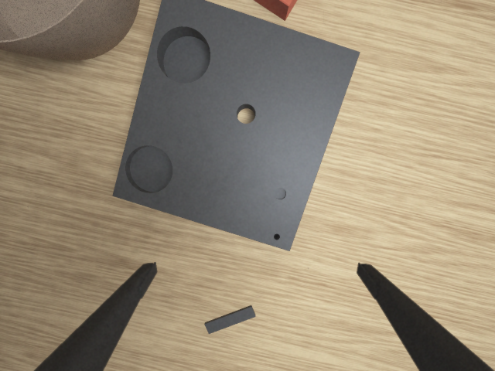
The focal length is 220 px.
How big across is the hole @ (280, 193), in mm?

12

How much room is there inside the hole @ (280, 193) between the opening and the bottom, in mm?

3

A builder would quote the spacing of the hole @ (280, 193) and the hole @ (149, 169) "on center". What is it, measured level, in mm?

138

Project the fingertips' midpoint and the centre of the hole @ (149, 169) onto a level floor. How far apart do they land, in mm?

116

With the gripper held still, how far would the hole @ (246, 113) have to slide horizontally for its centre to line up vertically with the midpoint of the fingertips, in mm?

98

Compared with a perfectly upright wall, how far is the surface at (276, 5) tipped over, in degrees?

0

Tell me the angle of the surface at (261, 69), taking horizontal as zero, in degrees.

0

